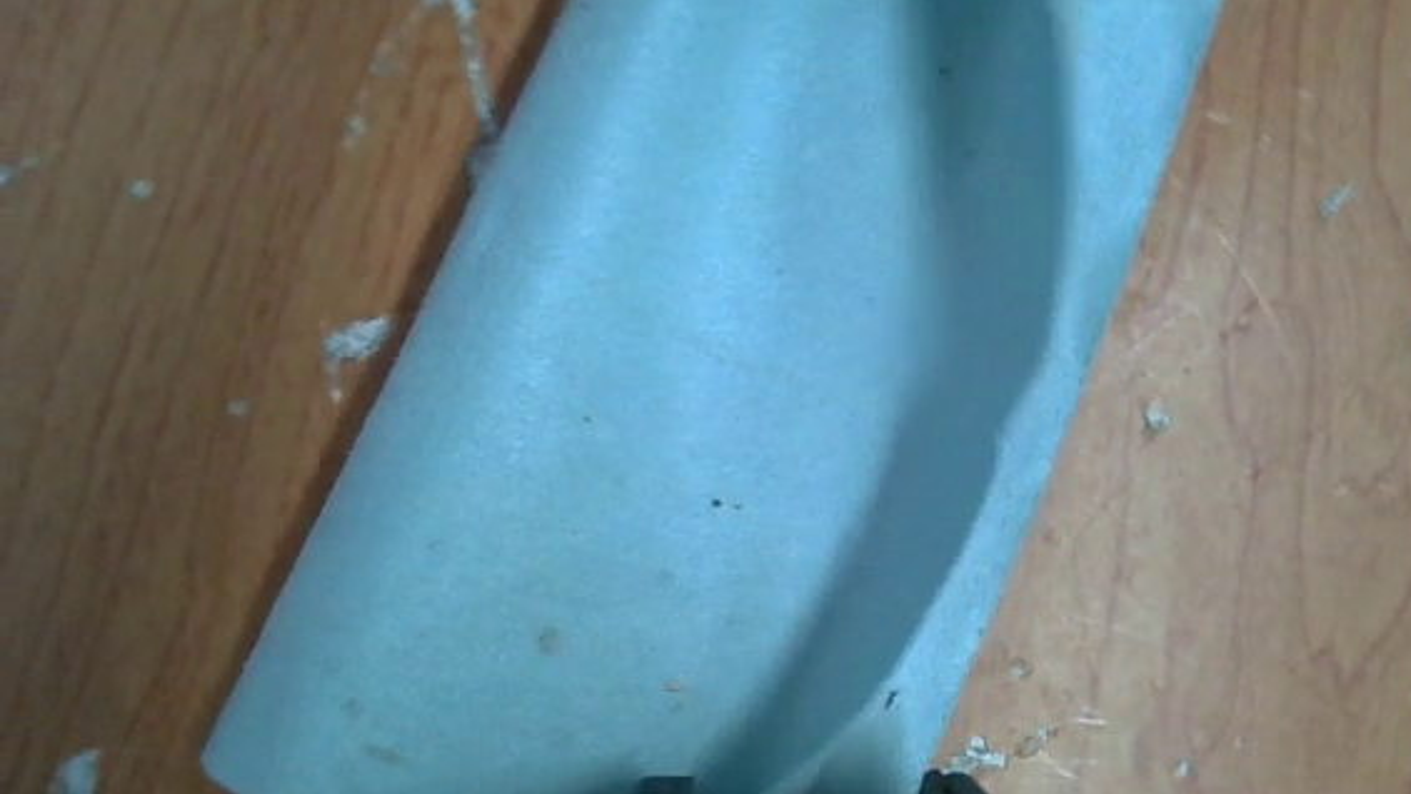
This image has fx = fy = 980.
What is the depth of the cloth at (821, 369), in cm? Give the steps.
Real span ~ 6.4 cm
Opposite edges: (462, 225), (1055, 464)
Span in pixels = sqrt((1055 - 462)**2 + (464 - 225)**2) = 639 px
Depth = focal length * real span / span in pixels = 980 * 6.4 / 639 = 9.8 cm
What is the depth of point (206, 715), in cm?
9.2
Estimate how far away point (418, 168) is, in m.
0.096
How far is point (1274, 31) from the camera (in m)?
0.111
